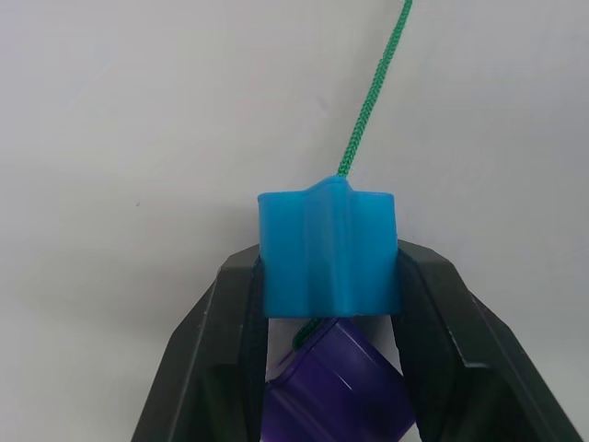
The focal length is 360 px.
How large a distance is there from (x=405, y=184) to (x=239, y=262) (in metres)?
0.058

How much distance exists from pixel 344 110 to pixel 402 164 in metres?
0.024

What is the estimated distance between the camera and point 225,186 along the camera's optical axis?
11.0 centimetres

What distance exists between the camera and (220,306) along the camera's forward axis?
67mm

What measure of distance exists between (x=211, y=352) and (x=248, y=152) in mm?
66

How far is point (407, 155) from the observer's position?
0.361 feet

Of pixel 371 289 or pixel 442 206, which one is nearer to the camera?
pixel 371 289

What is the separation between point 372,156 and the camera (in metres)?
0.111

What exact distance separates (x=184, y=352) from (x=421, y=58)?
0.108m

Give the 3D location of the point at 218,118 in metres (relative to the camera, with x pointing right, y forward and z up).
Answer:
(-0.024, 0.113, 0.031)

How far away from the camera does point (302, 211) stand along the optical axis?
8.5 cm

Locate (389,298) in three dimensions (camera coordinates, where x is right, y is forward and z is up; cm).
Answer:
(2.1, 8.0, -1.7)

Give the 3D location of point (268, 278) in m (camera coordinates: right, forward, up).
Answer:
(-0.006, 0.082, -0.013)

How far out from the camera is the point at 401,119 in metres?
0.111

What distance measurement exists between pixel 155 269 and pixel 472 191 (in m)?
0.097

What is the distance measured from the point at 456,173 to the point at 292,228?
0.057 metres

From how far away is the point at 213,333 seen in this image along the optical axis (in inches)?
2.47

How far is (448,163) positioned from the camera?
0.109 metres

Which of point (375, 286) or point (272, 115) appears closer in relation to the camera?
point (375, 286)

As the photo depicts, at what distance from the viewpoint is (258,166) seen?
0.363 ft

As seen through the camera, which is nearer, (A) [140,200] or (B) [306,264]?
(B) [306,264]
